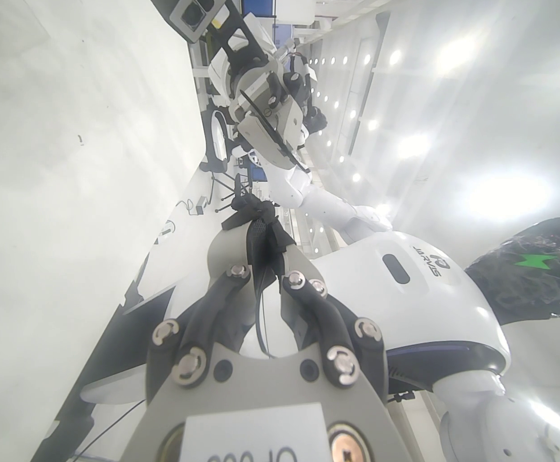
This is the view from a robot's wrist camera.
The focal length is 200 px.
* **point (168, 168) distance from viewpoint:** 44.8 centimetres
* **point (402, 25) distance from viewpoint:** 431.1 centimetres
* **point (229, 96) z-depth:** 25.6 centimetres
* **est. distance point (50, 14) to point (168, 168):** 26.5 centimetres
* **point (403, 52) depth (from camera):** 432.5 centimetres
